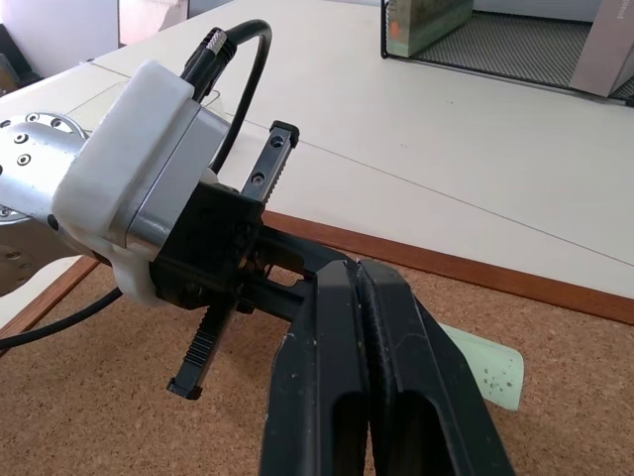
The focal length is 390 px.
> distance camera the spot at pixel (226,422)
about 19.7 cm
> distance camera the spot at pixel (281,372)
about 6.2 cm
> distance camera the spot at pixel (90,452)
about 19.4 cm
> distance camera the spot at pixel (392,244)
about 26.5 cm
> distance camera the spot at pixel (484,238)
about 27.7 cm
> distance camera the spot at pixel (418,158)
about 35.1 cm
